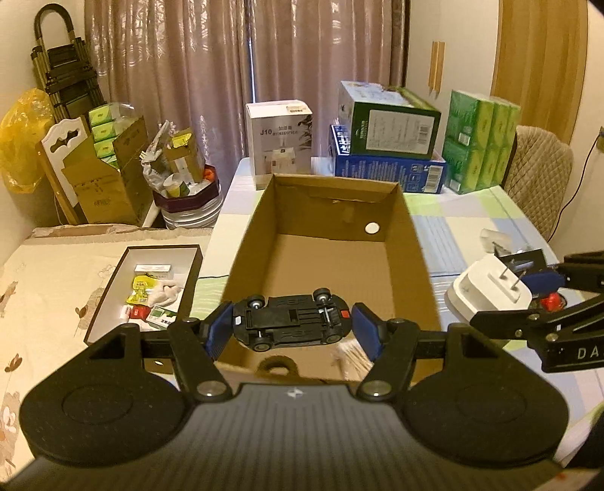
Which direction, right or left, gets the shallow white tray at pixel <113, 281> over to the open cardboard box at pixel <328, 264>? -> right
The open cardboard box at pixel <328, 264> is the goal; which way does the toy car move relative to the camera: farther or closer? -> farther
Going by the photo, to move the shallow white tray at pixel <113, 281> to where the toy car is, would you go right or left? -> right
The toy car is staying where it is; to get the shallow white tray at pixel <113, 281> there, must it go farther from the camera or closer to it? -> closer
